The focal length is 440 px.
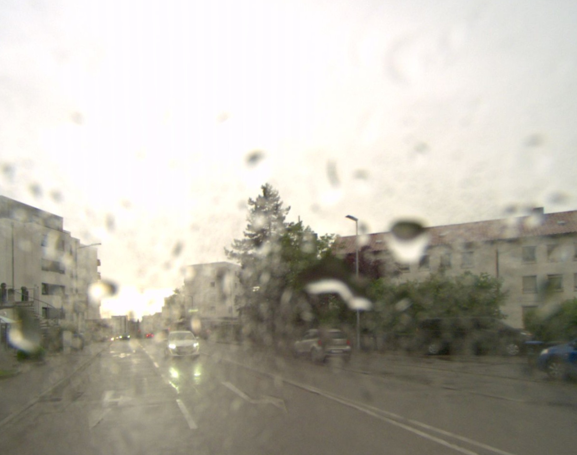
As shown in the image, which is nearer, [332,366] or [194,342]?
[332,366]

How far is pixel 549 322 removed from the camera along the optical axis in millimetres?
22389

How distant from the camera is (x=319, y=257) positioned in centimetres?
3693

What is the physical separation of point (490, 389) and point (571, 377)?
7.39ft

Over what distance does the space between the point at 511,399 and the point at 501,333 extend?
1280 cm

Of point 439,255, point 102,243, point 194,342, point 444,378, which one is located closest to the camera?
point 444,378

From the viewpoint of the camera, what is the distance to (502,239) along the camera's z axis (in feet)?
137

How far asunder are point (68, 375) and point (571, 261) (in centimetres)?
4075

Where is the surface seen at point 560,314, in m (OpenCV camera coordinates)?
(13.29, 4.42, 22.31)

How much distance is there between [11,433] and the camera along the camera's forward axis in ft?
21.3

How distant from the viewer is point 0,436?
639 centimetres

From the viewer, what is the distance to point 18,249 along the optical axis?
46332mm

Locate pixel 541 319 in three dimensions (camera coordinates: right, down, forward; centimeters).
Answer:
(1259, 475, 2256)

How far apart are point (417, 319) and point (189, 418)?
20497 millimetres

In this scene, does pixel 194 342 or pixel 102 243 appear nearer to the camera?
pixel 194 342

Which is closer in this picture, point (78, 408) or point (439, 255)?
point (78, 408)

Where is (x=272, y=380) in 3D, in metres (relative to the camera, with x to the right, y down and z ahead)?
(-0.50, 4.64, 12.63)

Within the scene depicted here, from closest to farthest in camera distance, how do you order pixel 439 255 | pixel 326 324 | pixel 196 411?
pixel 196 411 → pixel 326 324 → pixel 439 255

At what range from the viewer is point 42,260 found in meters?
48.3

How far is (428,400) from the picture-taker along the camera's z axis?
9.35m

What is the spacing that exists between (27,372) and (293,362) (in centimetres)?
1150

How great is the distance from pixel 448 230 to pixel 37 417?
44342 millimetres

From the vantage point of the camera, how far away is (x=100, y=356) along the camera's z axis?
85.0ft
